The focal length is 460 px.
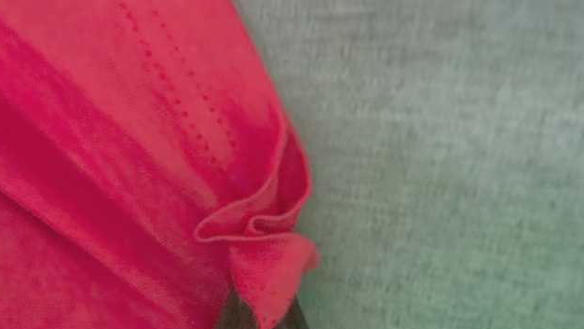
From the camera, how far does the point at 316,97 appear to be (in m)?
0.089

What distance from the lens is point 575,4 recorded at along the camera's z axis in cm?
7.9

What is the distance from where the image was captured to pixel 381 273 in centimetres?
9.0

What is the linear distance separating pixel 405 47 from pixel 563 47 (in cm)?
2.5

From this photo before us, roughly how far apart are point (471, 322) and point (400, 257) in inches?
0.70

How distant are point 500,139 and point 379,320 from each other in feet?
0.132

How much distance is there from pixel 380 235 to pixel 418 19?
3.9cm

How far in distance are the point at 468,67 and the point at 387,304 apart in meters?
0.045

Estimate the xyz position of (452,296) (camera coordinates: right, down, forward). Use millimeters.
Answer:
(30, 25, 87)

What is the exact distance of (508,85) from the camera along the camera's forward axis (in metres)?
0.081

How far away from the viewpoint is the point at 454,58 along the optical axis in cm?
8.2

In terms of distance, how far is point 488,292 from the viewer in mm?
85

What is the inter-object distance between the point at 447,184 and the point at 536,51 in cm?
2.5

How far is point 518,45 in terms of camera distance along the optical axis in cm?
8.0

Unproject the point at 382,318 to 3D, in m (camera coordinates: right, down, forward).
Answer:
(0.018, 0.031, 0.090)

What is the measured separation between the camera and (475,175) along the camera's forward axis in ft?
0.274

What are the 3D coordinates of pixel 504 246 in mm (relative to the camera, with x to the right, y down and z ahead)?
(38, 15, 84)

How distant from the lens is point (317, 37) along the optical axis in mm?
87
